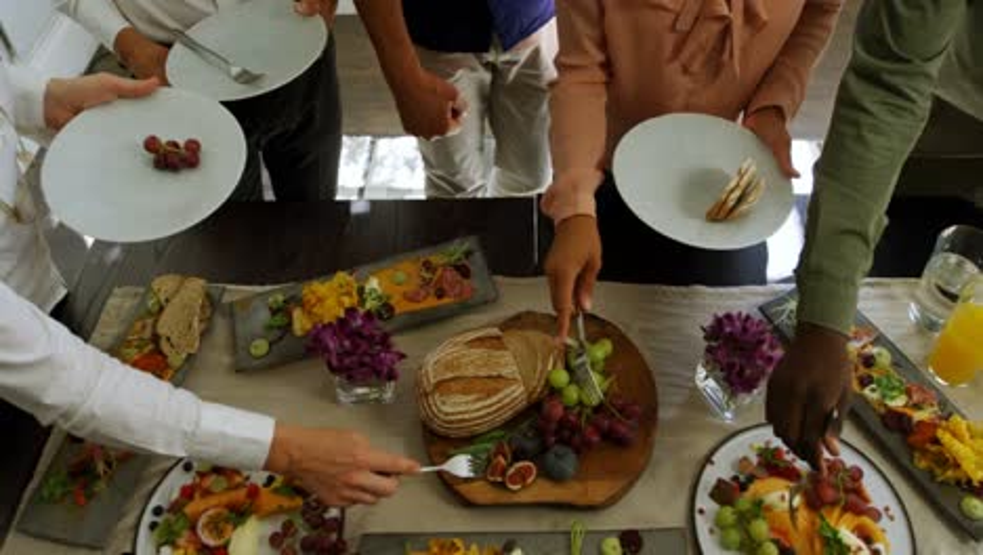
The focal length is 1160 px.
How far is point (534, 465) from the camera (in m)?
1.451
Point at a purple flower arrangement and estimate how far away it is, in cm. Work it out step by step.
Position in the image: (356, 347)
Endpoints: (311, 331), (395, 364)
Span in the image = √((395 - 311)² + (364 - 331)²) = 90 px
True span ≈ 11.6 cm
Distance = focal length × true span / span in the image = 1160 × 11.6 / 90 = 149.5 cm
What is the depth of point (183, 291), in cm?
162.6
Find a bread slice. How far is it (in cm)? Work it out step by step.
Position in the image: (183, 320)
Endpoints: (171, 358), (196, 278)
Span in the image = √((196 - 171)² + (358 - 278)²) = 84 px
True span ≈ 11.5 cm
Distance = focal length × true span / span in the image = 1160 × 11.5 / 84 = 158.8 cm
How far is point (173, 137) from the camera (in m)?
1.684
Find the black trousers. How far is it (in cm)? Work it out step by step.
Position in the image: (666, 253)
Endpoints: (601, 232), (765, 282)
Span in the image = √((765 - 601)² + (282 - 232)²) = 171 px
True span ≈ 25.3 cm
Distance = focal length × true span / span in the image = 1160 × 25.3 / 171 = 171.6 cm
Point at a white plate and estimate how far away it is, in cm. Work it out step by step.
Position in the image: (129, 175)
Endpoints: (45, 194), (244, 139)
Span in the image = √((244 - 45)² + (194 - 139)²) = 206 px
True span ≈ 29.0 cm
Distance = focal length × true span / span in the image = 1160 × 29.0 / 206 = 163.3 cm
